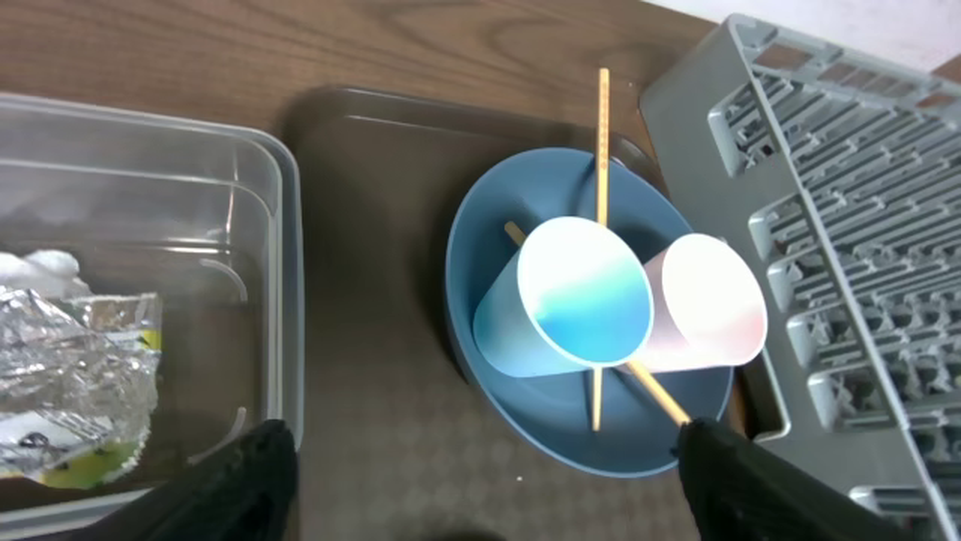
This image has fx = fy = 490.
| measured fingertip distance to the cup @ x=562, y=316 | 211mm |
| left/right shift for the silver foil wrapper | Left 158mm |
| remaining TCP advance to the silver foil wrapper | 84mm |
